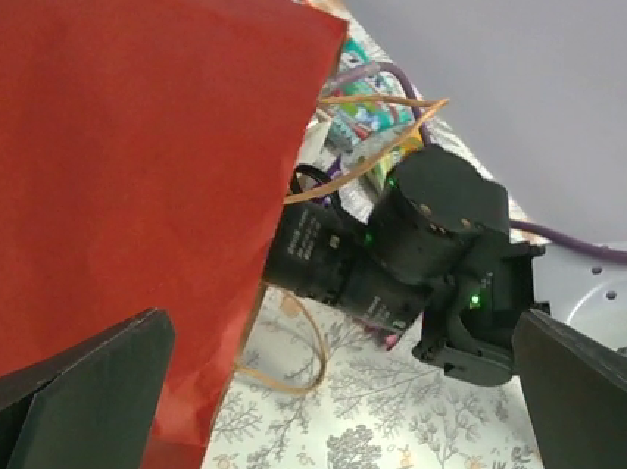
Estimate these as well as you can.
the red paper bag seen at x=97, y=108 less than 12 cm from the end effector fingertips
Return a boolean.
false
